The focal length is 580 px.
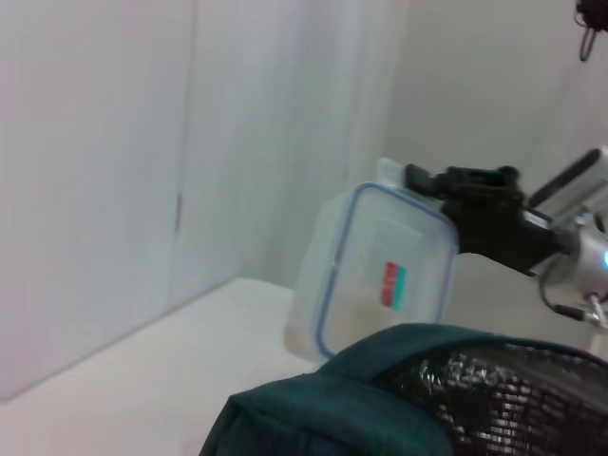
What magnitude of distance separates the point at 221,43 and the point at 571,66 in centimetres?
107.8

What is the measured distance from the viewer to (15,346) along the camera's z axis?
0.458 m

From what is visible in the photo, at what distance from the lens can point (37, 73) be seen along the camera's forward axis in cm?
41.6

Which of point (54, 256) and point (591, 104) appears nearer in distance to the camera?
point (54, 256)

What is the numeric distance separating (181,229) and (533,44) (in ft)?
3.723

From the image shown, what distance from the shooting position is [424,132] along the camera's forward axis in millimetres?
1545

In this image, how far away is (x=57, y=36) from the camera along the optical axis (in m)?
0.425

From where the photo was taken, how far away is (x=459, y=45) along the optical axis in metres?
1.480

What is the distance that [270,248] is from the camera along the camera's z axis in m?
0.944

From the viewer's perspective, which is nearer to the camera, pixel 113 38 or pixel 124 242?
pixel 113 38

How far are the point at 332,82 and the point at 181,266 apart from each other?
520 mm

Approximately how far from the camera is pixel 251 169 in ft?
2.624

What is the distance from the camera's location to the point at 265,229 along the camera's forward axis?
904 mm

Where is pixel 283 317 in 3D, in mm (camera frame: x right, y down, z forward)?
(-18, 113, 750)

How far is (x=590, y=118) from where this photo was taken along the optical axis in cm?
141.6

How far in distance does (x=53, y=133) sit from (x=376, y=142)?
3.774 feet

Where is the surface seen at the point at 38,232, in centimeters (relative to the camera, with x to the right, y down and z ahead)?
(-20.0, 0.1, 45.2)

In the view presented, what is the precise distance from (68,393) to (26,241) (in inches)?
5.51

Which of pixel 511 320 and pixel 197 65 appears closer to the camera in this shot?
pixel 197 65

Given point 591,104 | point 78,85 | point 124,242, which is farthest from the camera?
point 591,104

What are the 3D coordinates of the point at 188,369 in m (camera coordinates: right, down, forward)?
(-0.107, 0.136, 0.571)

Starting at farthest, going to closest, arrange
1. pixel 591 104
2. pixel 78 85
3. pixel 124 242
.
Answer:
pixel 591 104 > pixel 124 242 > pixel 78 85

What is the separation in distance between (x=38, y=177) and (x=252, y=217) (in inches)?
16.74
